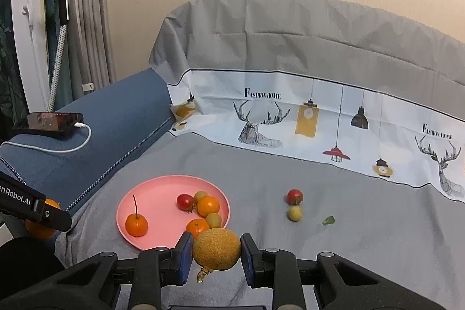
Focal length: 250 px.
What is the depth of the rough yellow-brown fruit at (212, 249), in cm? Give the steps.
Real size ~ 2.5 cm
Endpoints: (203, 231), (223, 271)
Size in the image = sqrt((223 - 203)**2 + (271 - 231)**2) = 45 px
Distance from the camera = focal length * real size / size in the image = 250 * 2.5 / 45 = 13.9 cm
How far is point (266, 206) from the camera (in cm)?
47.0
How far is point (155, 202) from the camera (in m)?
0.462
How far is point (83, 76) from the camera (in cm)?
82.1
